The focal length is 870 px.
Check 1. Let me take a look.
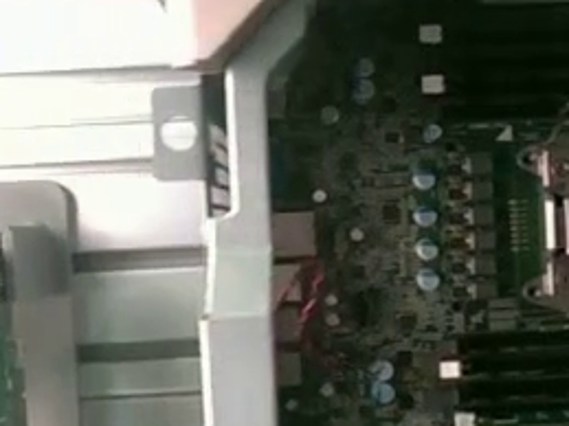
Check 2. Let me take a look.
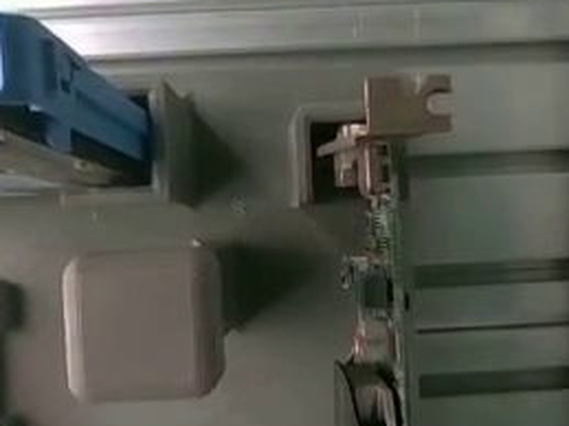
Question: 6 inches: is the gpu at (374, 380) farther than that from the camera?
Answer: Yep

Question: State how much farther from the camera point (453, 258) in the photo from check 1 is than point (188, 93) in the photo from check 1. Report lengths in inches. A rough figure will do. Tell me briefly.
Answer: 5 inches more distance.

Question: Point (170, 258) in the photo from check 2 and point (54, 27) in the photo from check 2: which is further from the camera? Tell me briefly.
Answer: Point (54, 27) in the photo from check 2, by depth.

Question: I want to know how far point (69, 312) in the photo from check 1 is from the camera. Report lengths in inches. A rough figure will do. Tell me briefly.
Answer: About 15 inches from the camera.

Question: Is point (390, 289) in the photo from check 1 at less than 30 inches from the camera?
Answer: Yep

